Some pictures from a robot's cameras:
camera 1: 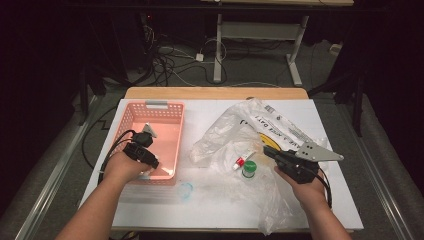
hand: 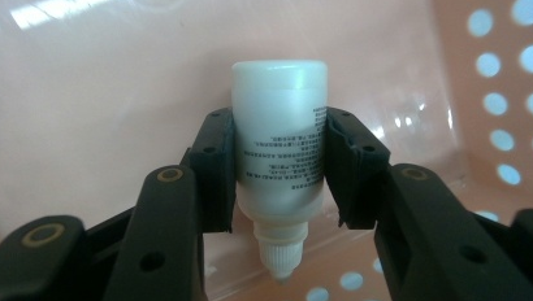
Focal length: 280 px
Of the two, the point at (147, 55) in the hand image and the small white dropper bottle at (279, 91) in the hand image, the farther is the point at (147, 55) in the hand image.
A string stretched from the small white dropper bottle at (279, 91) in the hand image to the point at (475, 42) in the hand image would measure 77 mm.
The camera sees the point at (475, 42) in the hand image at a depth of 102 mm.
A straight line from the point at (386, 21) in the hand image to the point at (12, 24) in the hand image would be 138 mm long.
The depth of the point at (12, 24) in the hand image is 96 mm.
